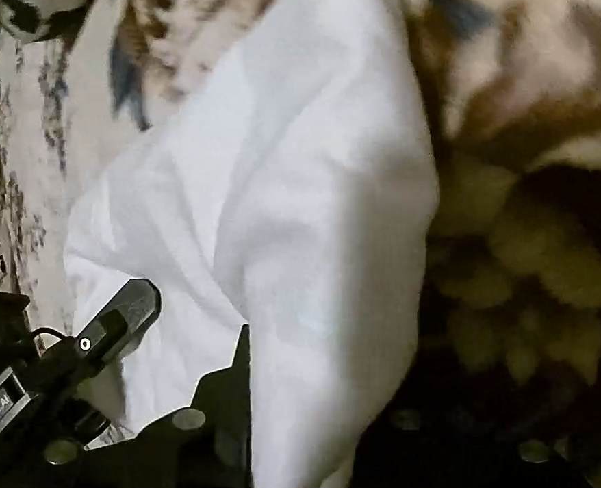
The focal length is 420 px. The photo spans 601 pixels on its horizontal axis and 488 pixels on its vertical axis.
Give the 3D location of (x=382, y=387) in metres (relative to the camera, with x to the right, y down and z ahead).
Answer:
(0.016, 0.028, 0.079)

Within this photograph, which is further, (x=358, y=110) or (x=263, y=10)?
(x=263, y=10)

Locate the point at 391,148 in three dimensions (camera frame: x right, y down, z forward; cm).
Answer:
(1.8, -1.9, 8.3)

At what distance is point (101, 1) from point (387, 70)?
30.3 cm

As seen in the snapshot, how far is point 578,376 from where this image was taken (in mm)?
96

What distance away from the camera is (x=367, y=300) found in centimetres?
7.9

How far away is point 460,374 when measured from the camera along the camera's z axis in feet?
0.407

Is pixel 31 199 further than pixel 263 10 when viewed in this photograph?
Yes

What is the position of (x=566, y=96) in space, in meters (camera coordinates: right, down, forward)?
(0.067, -0.036, 0.086)

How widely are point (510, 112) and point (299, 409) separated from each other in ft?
0.293

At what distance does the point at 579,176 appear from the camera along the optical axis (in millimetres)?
89

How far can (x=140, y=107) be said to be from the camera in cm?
23.8

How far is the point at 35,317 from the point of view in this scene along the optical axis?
746mm

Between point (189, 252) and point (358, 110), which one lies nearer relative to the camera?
point (358, 110)

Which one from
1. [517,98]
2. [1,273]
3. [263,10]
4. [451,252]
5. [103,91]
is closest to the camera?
[517,98]

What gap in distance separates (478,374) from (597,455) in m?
0.050

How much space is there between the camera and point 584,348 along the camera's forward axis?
0.094 meters

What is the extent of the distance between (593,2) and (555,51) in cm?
1.8

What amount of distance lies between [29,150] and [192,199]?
56.3 cm

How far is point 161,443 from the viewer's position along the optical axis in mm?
74

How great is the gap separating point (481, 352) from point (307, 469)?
73 millimetres

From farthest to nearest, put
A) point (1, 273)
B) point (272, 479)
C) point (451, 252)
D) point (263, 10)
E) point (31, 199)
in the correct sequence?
1. point (1, 273)
2. point (31, 199)
3. point (263, 10)
4. point (451, 252)
5. point (272, 479)

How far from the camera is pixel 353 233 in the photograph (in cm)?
8.0
